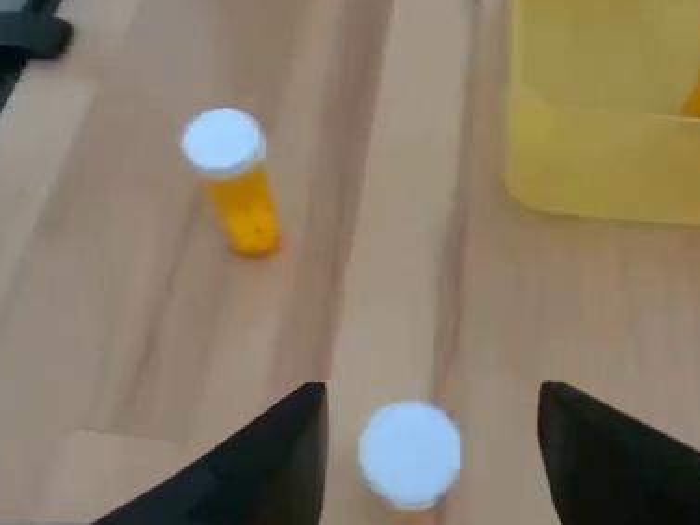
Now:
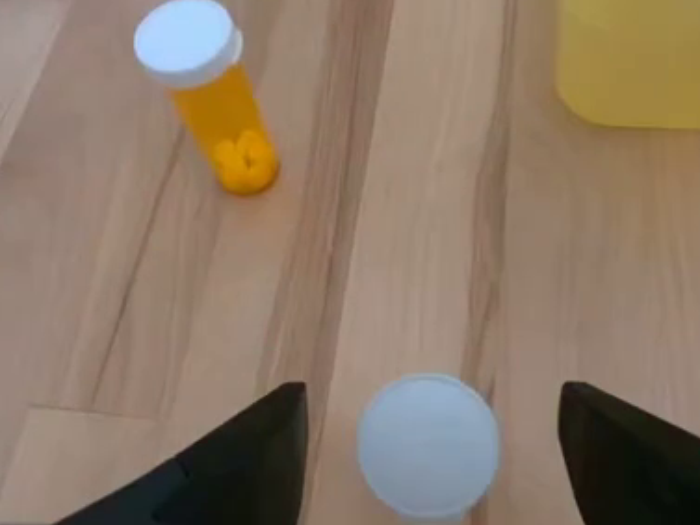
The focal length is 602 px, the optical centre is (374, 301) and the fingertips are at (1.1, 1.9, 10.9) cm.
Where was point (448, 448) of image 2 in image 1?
[426, 451]
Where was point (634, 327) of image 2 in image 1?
[562, 365]
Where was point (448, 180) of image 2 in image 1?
[418, 247]
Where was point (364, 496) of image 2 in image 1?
[360, 499]
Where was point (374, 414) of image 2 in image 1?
[367, 432]
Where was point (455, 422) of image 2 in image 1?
[430, 435]
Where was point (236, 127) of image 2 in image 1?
[249, 204]
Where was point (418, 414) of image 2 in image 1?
[402, 430]
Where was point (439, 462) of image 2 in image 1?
[420, 462]
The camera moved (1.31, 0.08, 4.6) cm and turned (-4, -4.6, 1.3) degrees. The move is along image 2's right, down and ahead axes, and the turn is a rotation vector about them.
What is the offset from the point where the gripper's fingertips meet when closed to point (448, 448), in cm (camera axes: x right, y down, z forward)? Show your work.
Same point in image 1: (426, 451)
Lens distortion: small
With the camera's turn undone = (426, 451) rotated by (4, 4.6, -1.3) degrees = (477, 407)
Disparity in y = 407 - 448 = -41 px
Pixels from centre = 407 - 301 = 106 px
Depth = (focal length · move down - pixels from centre · move ahead) / disparity = (602 · 0.08 - 106 · 4.6) / (-41) = (48.16 - 487.6) / (-41) = -439.44 / (-41) = 10.7 cm
Right of the camera = (x - centre x) · depth / focal length = (448 - 374) · 10.7 / 602 = 1.3 cm
Down from the camera = (y - centre y) · depth / focal length = (448 - 301) · 10.7 / 602 = 2.6 cm
From the fingertips = (right, down, depth) - fingertips = (1.3, 2.6, 10.7) - (1.1, 1.9, 10.9) = (0.2, 0.7, -0.2) cm
Between the fingers? yes
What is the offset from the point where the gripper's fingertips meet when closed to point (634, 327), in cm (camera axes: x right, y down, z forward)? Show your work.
Same point in image 1: (562, 365)
Lens distortion: small
With the camera's turn undone = (562, 365) rotated by (4, 4.6, -1.3) degrees = (616, 319)
Disparity in x = 616 - 634 = -18 px
Pixels from centre = 616 - 374 = 242 px
Depth = (focal length · move right - pixels from centre · move ahead) / disparity = (602 · 1.31 - 242 · 4.6) / (-18) = (788.62 - 1113.2) / (-18) = -324.58 / (-18) = 18.0 cm
Right of the camera = (x - centre x) · depth / focal length = (634 - 374) · 18.0 / 602 = 7.8 cm
Down from the camera = (y - centre y) · depth / focal length = (327 - 301) · 18.0 / 602 = 0.8 cm
From the fingertips = (right, down, depth) - fingertips = (7.8, 0.8, 18.0) - (1.1, 1.9, 10.9) = (6.7, -1.1, 7.1) cm
Between the fingers? no
